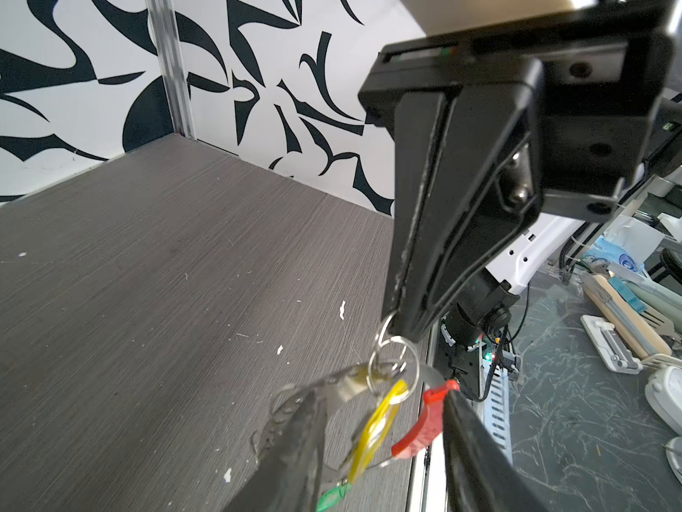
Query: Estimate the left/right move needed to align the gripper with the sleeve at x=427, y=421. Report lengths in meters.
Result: 0.018 meters to the right
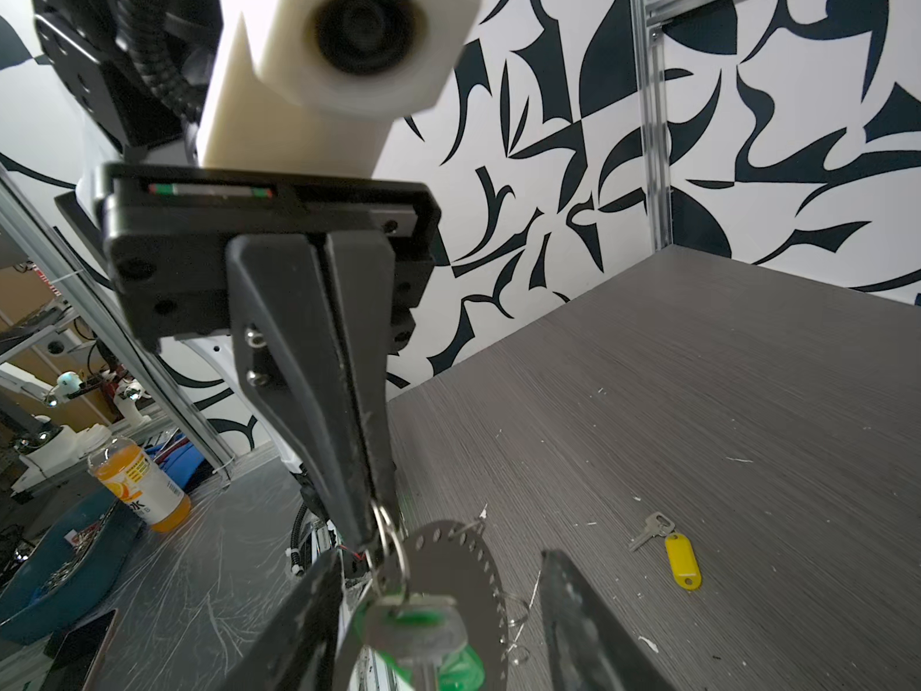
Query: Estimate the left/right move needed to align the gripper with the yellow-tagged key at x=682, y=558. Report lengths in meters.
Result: 0.230 meters to the right
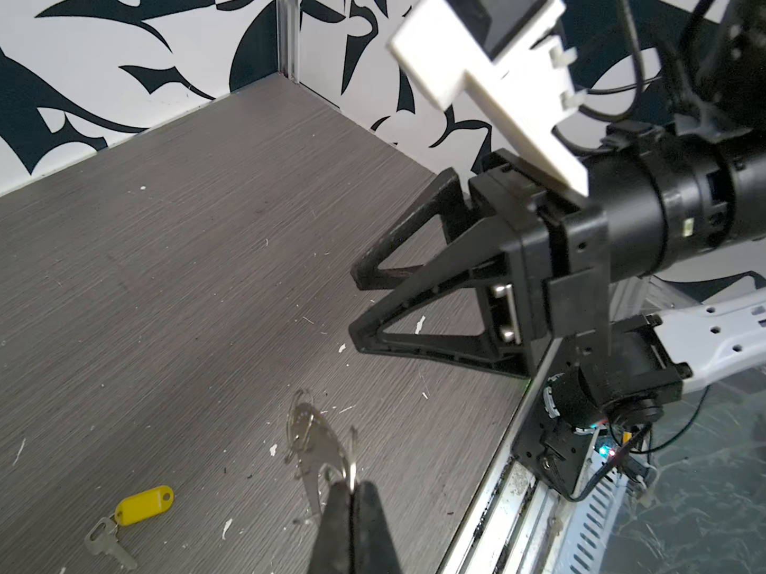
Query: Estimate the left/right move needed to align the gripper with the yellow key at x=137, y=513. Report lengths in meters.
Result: 0.194 meters to the left
